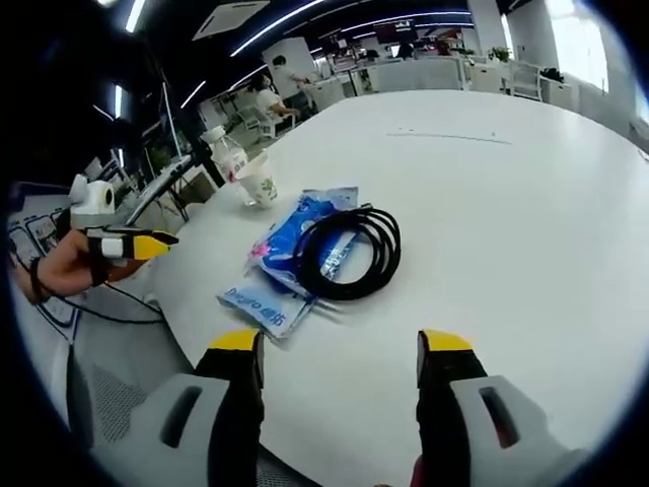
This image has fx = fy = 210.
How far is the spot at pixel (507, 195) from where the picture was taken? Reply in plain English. 21.9 centimetres or so.
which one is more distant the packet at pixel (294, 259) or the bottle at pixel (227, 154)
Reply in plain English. The bottle sits farther back.
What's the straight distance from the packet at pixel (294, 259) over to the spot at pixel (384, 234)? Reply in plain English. Straight line: 9.9 centimetres.
